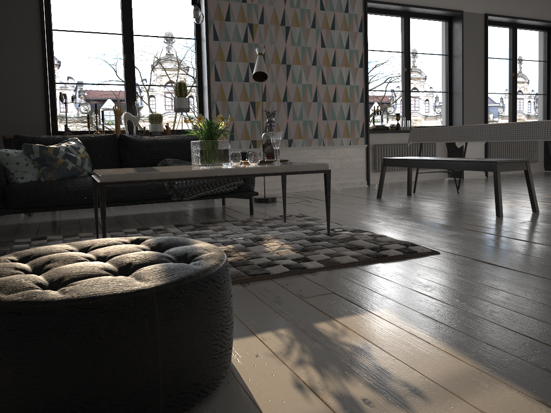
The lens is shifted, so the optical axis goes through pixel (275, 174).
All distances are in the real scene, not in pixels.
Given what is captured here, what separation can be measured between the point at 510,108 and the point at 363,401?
8.21 m

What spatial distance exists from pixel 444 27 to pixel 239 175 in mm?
6166

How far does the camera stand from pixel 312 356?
145 centimetres

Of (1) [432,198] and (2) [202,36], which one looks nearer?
(1) [432,198]

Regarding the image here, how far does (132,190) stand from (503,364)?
3.11 m

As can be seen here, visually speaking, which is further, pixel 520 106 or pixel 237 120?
pixel 520 106

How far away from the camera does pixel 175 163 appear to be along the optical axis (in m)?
4.29

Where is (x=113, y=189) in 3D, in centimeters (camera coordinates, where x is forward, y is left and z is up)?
(382, 130, -12)

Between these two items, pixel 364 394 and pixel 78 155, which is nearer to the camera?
pixel 364 394

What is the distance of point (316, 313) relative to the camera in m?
1.81

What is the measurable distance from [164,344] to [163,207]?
411 cm

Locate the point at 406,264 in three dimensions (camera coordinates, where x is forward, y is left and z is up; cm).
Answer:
(249, -68, -47)

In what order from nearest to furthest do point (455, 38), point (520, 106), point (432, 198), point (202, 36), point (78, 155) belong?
1. point (78, 155)
2. point (432, 198)
3. point (202, 36)
4. point (455, 38)
5. point (520, 106)

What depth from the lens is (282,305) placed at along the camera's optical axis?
1.91m

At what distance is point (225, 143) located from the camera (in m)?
3.15

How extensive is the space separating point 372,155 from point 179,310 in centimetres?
635

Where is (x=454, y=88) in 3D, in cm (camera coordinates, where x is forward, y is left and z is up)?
(759, -285, 136)

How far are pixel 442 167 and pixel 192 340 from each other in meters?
3.81

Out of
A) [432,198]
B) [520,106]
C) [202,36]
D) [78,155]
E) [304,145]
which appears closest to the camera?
[78,155]

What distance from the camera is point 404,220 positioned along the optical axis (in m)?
3.87

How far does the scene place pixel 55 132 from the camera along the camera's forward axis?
5339 mm

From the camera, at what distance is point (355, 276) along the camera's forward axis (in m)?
2.29

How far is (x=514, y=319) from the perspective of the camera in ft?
5.57
